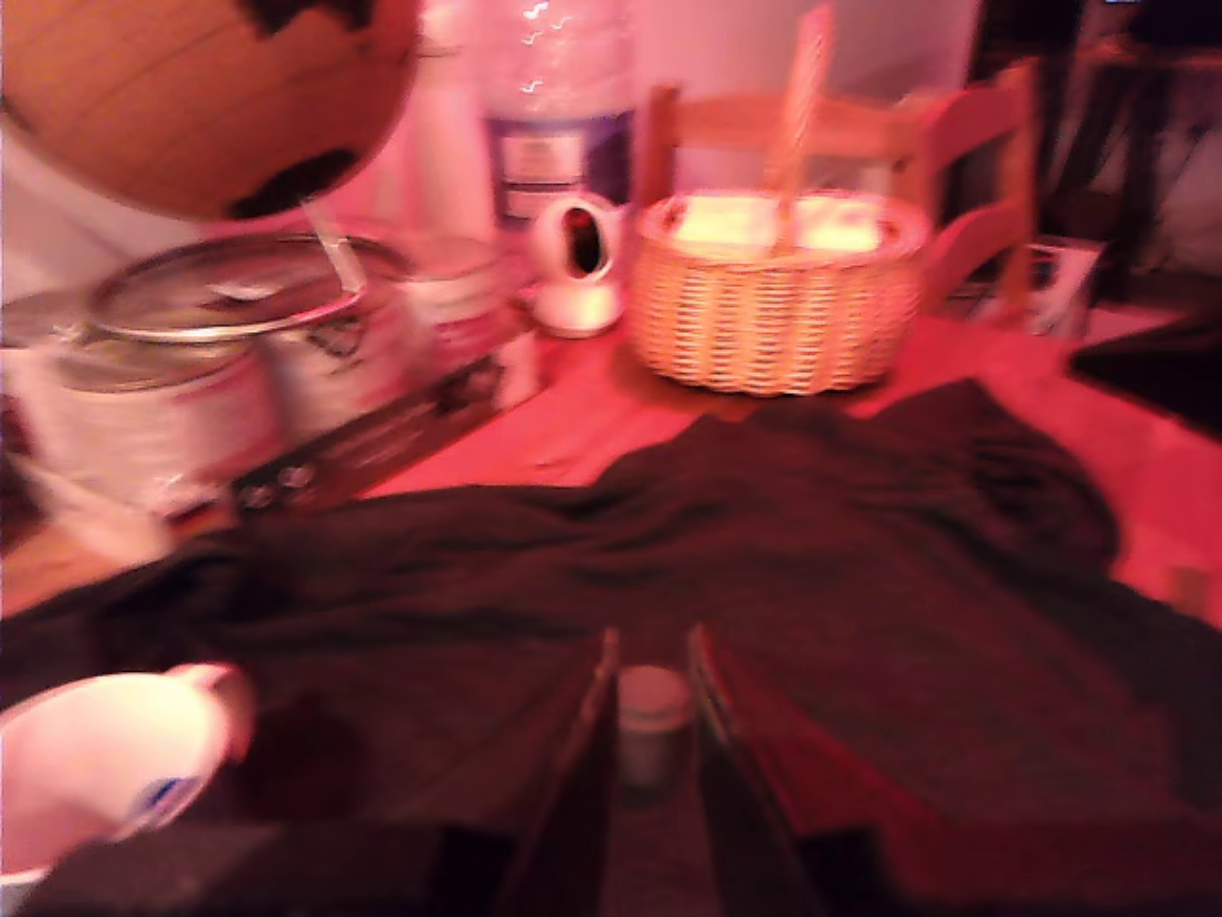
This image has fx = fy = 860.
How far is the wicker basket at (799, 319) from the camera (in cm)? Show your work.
Actual size ~ 21.8 cm
Edge pixels: (631, 296), (919, 298)
Size in the image = sqrt((919 - 631)**2 + (298 - 296)**2) = 288 px
Depth = focal length * actual size / size in the image = 860 * 21.8 / 288 = 65.1 cm
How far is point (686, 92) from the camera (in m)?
1.023
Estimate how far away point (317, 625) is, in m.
0.428
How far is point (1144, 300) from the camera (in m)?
2.629
